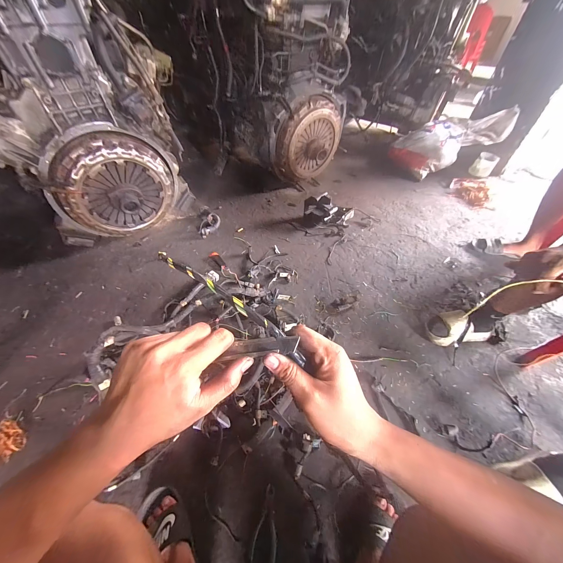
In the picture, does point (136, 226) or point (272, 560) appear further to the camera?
point (136, 226)

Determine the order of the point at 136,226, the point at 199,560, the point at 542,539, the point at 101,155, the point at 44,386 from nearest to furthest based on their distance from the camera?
the point at 542,539
the point at 199,560
the point at 44,386
the point at 101,155
the point at 136,226

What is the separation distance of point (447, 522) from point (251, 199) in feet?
5.32

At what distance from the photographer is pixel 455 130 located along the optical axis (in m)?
1.82

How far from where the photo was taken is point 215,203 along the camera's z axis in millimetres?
1573

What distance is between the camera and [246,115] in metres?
1.65

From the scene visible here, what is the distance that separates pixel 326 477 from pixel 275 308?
57.1 centimetres

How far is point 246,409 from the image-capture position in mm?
750

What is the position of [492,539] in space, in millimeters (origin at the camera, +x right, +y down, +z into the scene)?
(164, 200, 186)

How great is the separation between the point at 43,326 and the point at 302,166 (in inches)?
61.86

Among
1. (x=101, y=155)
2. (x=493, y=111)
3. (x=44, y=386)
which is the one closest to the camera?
(x=44, y=386)

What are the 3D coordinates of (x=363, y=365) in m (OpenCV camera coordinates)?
(0.299, 0.304, 0.873)

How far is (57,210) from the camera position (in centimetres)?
105.2

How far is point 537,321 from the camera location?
1.00 metres

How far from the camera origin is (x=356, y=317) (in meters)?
1.01

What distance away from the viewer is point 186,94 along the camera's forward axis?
205.0 centimetres

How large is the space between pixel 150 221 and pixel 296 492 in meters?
1.34

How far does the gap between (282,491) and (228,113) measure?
1.98 m

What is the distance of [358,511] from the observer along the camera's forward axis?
0.60 meters

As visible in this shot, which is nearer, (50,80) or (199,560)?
(199,560)

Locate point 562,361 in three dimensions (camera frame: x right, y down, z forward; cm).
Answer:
(104.4, 29.9, 89.2)

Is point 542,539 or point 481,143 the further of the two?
point 481,143

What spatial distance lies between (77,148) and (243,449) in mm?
1254
